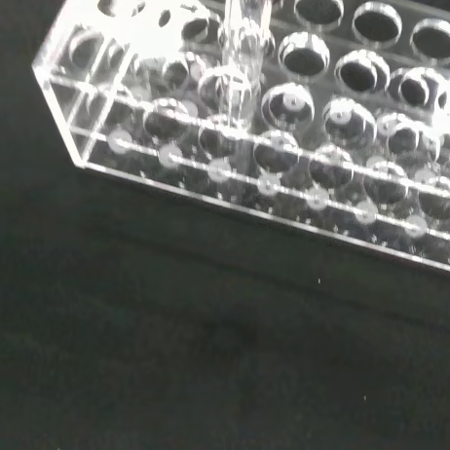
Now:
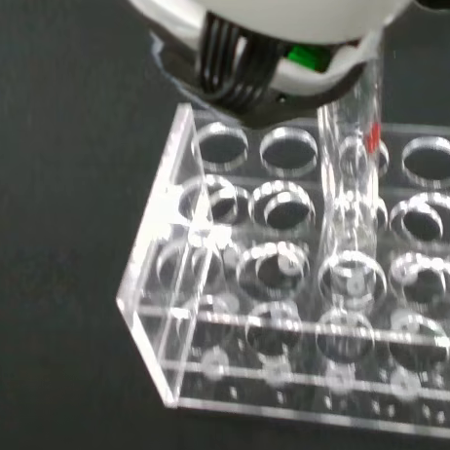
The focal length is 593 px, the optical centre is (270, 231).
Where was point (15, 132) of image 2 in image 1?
out of view
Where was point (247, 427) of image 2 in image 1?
[140, 193]
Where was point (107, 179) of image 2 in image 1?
out of view
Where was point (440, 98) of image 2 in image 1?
out of view
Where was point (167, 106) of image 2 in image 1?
out of view
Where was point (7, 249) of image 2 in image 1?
out of view
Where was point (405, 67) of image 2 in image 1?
out of view
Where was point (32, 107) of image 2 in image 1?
out of view
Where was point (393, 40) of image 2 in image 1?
out of view
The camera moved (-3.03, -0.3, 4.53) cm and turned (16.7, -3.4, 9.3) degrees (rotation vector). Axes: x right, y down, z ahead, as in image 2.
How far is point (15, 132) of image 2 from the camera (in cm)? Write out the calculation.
In image 1: out of view, so can't triangulate
Depth ≈ 31.7 cm
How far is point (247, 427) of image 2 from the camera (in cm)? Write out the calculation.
In image 1: (140, 193)
Lens distortion: small
With the camera's turn undone = (140, 193) rotated by (-16.7, 3.4, -9.3) degrees = (183, 386)
Shift in x = 183 − 247 = -64 px
Pixels from centre = 183 − 270 = -87 px
Depth = (focal length × move right − pixels from centre × move ahead) / shift = (593 × (-3.03) − (-87) × 4.53) / (-64) = (-1796.79 − (-394.11)) / (-64) = -1402.68 / (-64) = 21.9 cm
